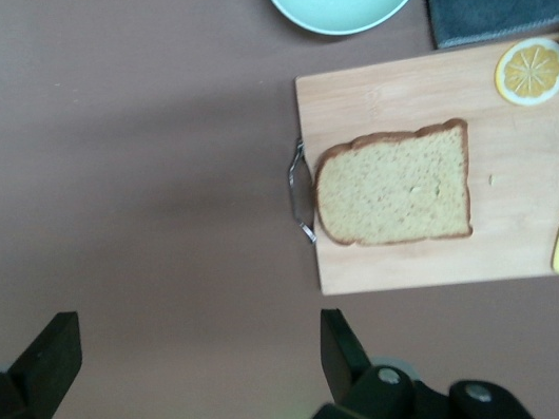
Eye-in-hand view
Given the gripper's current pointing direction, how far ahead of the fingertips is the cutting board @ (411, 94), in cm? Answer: 23cm
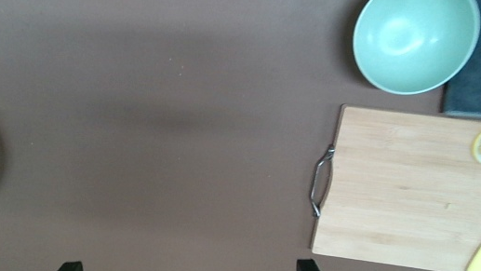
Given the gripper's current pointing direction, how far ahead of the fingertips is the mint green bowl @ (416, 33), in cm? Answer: 29cm
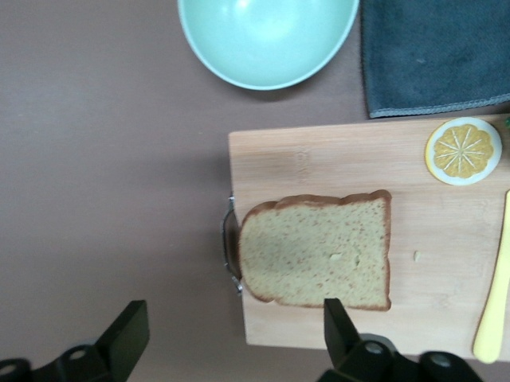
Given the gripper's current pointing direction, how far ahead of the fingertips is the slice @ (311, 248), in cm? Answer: 13cm
